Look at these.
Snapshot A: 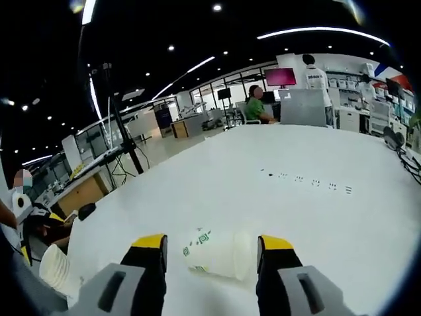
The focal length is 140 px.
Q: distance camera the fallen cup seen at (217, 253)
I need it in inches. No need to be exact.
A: 5 inches
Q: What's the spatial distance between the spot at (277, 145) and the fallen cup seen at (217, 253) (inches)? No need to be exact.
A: 19 inches
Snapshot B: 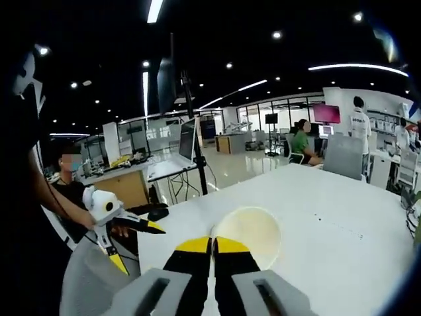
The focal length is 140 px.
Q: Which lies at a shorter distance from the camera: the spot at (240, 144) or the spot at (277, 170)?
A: The spot at (277, 170)
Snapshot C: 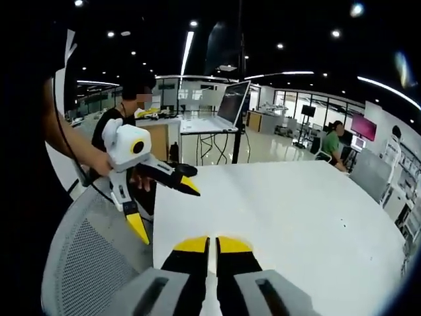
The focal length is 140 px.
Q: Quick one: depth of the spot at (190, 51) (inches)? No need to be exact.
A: 131 inches
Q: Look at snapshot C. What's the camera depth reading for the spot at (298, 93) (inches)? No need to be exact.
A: 176 inches
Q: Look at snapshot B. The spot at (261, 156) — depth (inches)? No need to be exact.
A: 177 inches
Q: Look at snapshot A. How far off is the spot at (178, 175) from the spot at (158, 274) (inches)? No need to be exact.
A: 16 inches
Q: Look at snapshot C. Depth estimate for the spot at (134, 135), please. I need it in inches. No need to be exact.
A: 8 inches
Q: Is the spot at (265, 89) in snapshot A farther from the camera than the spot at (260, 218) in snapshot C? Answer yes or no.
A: Yes
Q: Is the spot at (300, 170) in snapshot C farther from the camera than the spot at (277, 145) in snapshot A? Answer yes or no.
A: Yes
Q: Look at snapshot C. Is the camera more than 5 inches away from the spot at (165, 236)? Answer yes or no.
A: Yes
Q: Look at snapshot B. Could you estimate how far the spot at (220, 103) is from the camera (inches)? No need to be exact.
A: 219 inches
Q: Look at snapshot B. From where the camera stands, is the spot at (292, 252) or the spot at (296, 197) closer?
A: The spot at (292, 252)
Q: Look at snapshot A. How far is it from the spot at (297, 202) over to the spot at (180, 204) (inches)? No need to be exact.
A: 10 inches
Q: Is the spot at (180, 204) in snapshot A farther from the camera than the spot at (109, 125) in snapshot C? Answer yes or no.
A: Yes
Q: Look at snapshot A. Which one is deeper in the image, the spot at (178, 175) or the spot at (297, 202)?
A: The spot at (178, 175)
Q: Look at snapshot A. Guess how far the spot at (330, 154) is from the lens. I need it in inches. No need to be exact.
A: 13 inches
